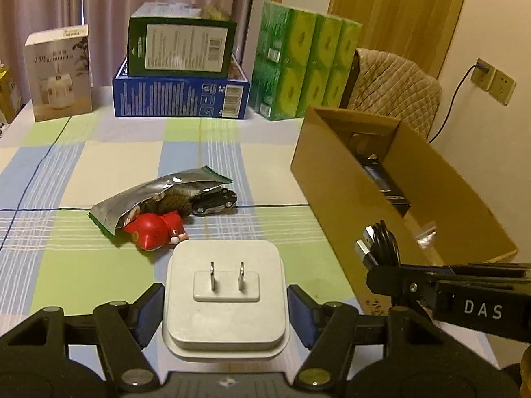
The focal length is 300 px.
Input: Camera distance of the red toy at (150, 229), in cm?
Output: ~34.8 centimetres
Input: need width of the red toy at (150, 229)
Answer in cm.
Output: ~4.2 centimetres
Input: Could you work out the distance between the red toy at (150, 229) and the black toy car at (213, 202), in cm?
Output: ~11.0 centimetres
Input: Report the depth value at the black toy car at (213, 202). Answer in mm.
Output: ~424 millimetres
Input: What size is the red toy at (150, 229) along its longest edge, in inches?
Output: ~2.6 inches
